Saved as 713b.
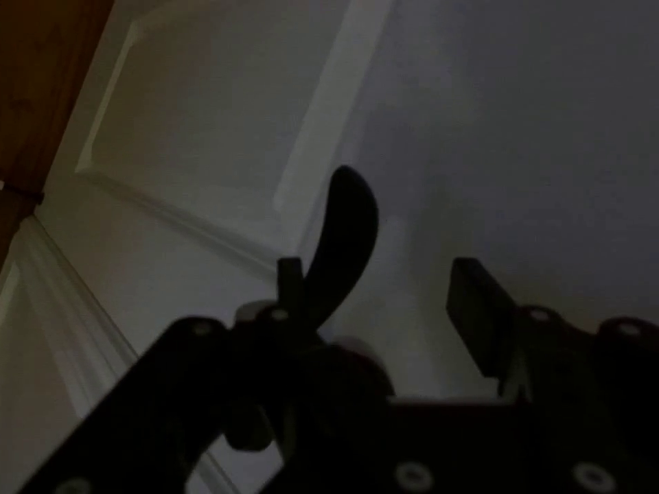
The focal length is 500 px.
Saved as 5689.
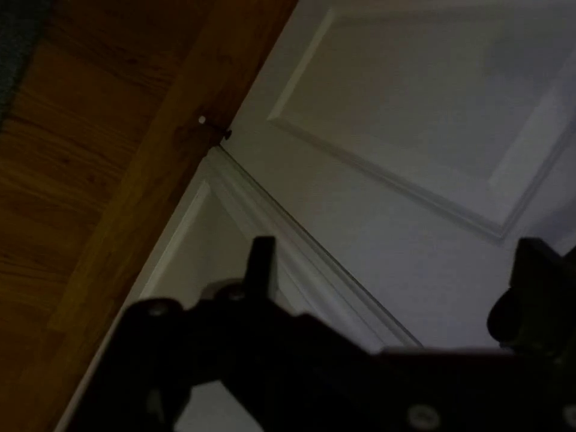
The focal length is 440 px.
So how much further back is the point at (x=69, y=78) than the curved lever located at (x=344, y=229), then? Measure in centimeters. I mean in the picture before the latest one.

77.0 centimetres

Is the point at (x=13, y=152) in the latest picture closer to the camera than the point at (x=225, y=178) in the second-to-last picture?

nope

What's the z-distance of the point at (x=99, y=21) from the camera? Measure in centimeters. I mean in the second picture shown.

95.8 centimetres

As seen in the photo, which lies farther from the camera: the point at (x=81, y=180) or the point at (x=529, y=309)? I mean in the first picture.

the point at (x=81, y=180)

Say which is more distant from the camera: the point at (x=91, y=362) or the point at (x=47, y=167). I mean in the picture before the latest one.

the point at (x=47, y=167)

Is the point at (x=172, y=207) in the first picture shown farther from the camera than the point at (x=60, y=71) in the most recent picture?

nope

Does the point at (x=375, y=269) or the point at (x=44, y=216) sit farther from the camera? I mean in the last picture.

the point at (x=44, y=216)

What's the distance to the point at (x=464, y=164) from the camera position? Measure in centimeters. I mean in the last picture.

41.8 centimetres

